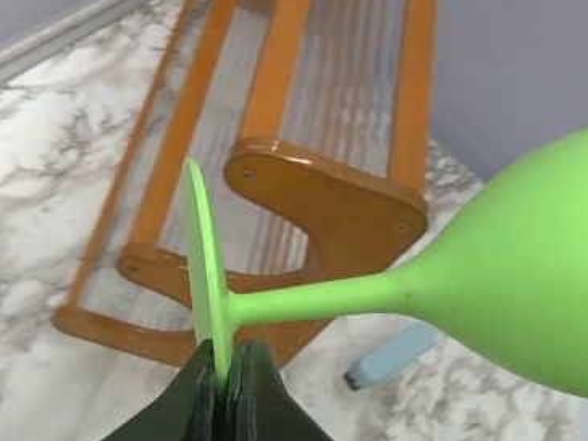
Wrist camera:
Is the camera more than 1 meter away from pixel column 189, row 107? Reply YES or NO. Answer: NO
